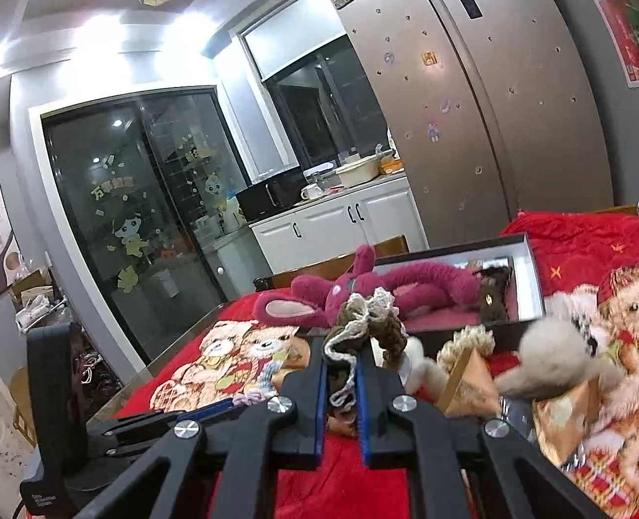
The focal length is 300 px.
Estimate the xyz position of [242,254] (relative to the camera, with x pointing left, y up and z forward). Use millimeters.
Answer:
(629, 39, 2415)

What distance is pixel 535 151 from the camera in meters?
0.894

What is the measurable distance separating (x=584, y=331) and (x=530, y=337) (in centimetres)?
5.0

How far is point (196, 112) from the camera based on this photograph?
2162mm

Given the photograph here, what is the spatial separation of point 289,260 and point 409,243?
932 mm

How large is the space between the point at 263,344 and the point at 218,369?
0.093 m

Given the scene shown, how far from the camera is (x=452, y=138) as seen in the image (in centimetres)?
105.1

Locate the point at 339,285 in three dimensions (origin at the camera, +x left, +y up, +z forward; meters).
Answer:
(-0.028, -0.035, 0.412)

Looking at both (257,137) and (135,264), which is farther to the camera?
(257,137)

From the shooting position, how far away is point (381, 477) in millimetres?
197

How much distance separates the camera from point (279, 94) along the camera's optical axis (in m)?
2.242

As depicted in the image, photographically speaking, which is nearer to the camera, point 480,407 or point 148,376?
point 480,407

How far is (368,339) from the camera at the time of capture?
11.2 cm

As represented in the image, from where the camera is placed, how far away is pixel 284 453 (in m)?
0.063

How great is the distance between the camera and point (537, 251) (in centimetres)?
37.9

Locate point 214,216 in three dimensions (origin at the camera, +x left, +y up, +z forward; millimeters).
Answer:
(817, 338, 2234)

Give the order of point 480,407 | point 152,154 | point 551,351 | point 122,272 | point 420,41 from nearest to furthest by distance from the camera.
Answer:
point 551,351, point 480,407, point 420,41, point 122,272, point 152,154

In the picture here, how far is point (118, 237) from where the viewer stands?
1550 millimetres

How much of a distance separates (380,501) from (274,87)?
8.721ft

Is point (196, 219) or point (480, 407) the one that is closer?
point (480, 407)

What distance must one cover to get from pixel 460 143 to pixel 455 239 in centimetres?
42.6

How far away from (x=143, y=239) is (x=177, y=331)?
64.2cm

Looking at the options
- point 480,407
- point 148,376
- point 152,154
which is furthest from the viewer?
point 152,154
